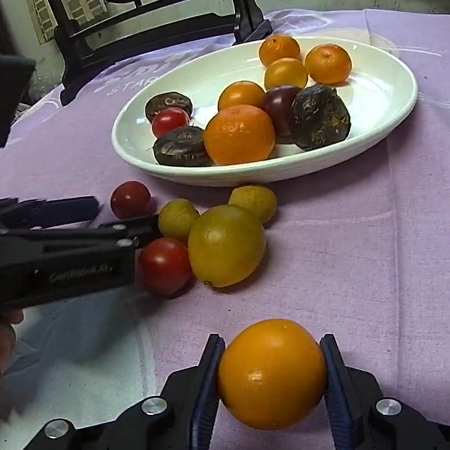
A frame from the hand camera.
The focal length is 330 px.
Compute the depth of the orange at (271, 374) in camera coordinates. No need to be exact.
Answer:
Maybe 4 inches.
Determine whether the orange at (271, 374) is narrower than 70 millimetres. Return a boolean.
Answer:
True
